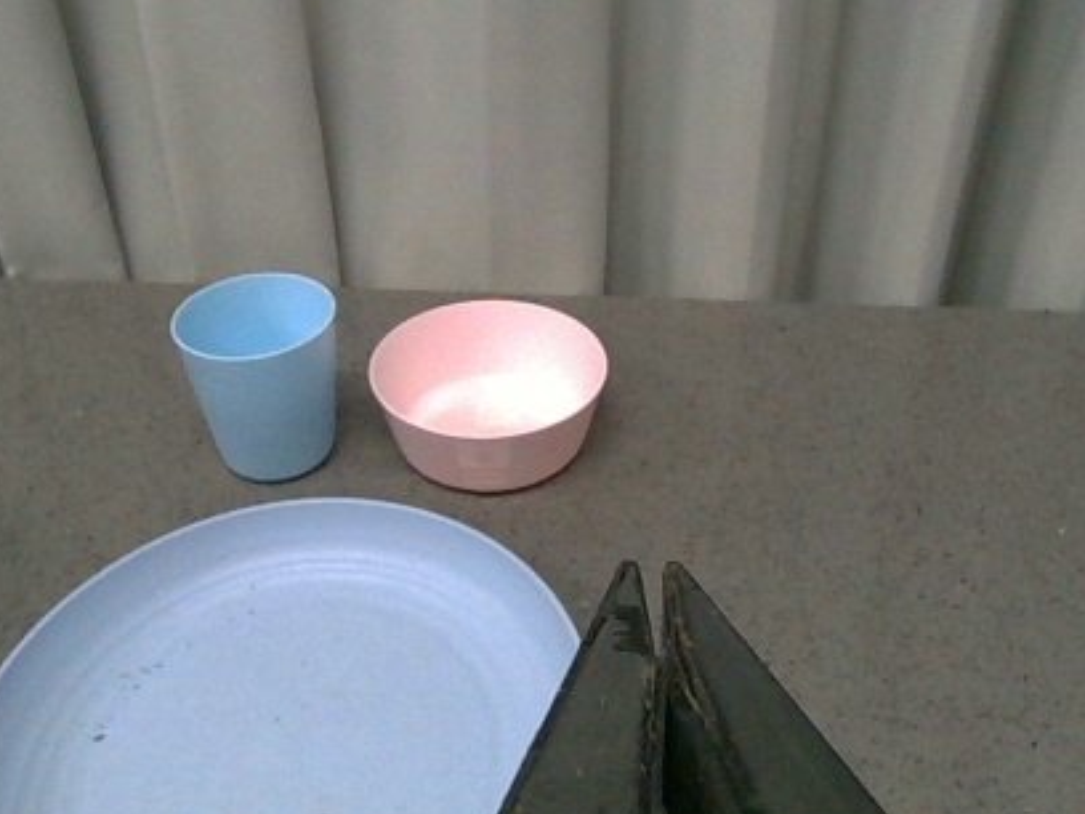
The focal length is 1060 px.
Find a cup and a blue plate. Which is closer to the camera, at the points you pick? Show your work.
Cup: at (272, 429), depth ≈ 50.4 cm
Blue plate: at (243, 762), depth ≈ 38.8 cm
Compare the depths: 38.8 < 50.4
Closer to the camera: blue plate
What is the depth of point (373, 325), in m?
0.654
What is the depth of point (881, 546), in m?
0.484
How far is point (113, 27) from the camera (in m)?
0.615
